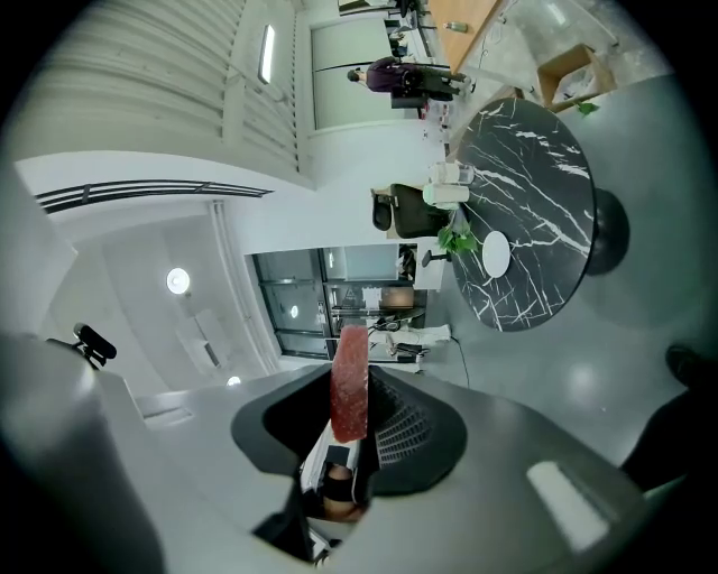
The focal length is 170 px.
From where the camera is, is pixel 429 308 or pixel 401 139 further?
pixel 429 308

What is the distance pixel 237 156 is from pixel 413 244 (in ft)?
10.84

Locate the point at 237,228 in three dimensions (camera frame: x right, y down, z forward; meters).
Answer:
(-2.865, -1.383, 3.479)

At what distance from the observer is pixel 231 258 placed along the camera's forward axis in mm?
3586

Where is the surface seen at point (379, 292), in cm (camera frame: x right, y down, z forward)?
(55.3, 15.5, 401.2)

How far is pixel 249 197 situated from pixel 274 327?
148.57 inches

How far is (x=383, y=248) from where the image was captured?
3590mm

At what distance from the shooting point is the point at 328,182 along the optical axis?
2.92 metres

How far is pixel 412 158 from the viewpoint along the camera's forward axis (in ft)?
8.45

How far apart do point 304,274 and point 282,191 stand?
6.826 ft

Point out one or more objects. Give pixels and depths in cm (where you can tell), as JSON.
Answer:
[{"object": "meat", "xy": [350, 381]}, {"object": "plate", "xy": [494, 255], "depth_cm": 48.3}]

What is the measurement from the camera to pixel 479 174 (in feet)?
1.63

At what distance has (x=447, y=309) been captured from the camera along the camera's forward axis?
263.2cm

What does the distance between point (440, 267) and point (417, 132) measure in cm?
253.6

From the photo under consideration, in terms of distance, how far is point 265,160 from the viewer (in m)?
1.56

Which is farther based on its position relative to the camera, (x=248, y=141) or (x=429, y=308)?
(x=429, y=308)

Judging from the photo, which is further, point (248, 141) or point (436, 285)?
point (436, 285)

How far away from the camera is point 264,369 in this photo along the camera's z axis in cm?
461.9
